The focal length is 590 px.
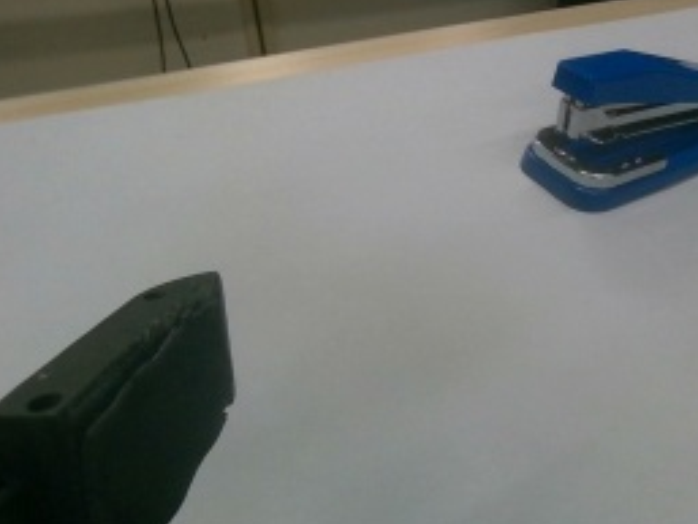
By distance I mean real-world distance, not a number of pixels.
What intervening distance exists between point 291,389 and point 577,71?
17.4 centimetres

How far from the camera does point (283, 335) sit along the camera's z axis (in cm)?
21.7

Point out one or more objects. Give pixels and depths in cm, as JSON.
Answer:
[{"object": "stapler", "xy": [642, 128], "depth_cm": 26.2}]

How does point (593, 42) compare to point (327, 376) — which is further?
point (593, 42)

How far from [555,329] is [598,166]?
0.309ft

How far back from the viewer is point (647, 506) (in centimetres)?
15.3

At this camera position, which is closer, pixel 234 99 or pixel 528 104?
pixel 528 104

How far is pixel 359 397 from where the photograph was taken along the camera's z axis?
0.193m

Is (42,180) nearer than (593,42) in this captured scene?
Yes

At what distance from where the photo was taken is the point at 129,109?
0.371 metres

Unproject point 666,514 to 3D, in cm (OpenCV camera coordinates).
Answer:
(8.7, 7.0, 15.0)

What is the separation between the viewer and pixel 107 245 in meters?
0.269

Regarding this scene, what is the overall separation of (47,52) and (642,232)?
1.336 m

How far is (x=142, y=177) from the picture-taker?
1.018 feet

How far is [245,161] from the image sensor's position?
0.314 m

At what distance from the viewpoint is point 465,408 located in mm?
185

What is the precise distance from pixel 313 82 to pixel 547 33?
18.8cm

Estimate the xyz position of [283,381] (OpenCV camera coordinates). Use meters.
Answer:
(-0.021, 0.040, 0.201)
